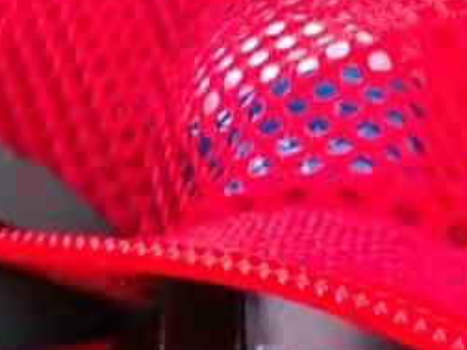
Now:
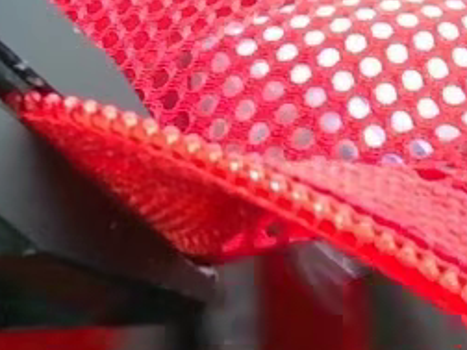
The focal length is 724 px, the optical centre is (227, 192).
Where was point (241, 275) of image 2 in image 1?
moved
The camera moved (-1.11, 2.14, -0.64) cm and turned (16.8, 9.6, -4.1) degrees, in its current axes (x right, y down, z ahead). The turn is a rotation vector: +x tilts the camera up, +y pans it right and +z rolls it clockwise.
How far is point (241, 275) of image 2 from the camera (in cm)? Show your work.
In image 1: it moved, so can't triangulate
Depth ~ 7.7 cm
